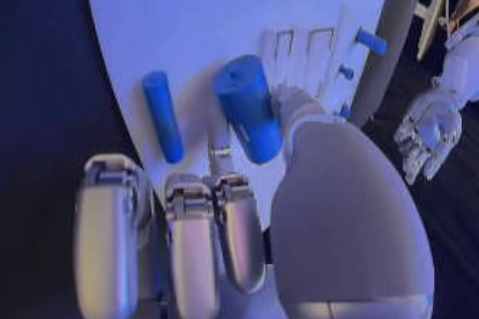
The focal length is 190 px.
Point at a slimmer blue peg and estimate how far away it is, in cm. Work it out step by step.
Position in the image: (162, 116)
Edges: (152, 73), (177, 162)
Size in the image = √((177 − 152)² + (162 − 73)²) = 92 px
True size ≈ 4.7 cm
Distance from the camera = focal length × true size ÷ size in the image = 190 × 4.7 ÷ 92 = 9.7 cm
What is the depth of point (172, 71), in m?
0.104
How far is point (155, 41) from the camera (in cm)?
8.8
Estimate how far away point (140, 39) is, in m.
0.082
